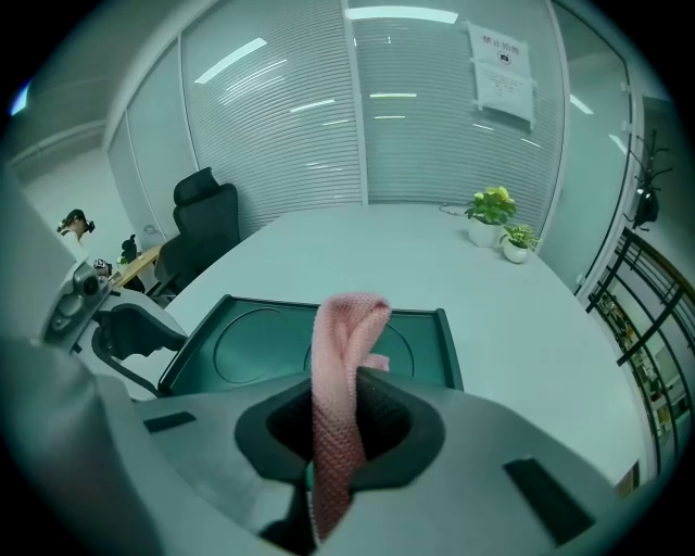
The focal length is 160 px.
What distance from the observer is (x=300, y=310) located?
0.500 feet

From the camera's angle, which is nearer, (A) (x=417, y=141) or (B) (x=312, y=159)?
(A) (x=417, y=141)

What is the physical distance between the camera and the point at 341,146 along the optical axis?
0.610 meters

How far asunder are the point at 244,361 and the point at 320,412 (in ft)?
0.271

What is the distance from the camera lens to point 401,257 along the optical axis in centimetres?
33.3

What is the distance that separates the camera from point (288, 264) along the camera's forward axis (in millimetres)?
362

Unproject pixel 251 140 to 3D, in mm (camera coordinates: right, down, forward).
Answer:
(-502, -730, 616)

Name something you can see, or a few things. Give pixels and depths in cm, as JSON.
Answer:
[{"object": "office chair", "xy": [201, 223], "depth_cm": 75.4}]

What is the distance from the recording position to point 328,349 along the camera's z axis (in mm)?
81

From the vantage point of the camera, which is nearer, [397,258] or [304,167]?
[397,258]

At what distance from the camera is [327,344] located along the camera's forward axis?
83mm

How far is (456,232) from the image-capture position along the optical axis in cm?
41.8

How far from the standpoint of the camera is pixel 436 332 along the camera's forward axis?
11.7 centimetres

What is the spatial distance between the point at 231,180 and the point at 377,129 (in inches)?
33.29

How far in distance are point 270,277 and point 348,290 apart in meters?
0.174

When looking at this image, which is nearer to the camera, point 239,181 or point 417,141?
point 417,141

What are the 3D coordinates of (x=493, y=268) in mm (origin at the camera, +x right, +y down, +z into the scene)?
(303, -26, 274)

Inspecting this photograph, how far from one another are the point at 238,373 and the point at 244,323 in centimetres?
5.5
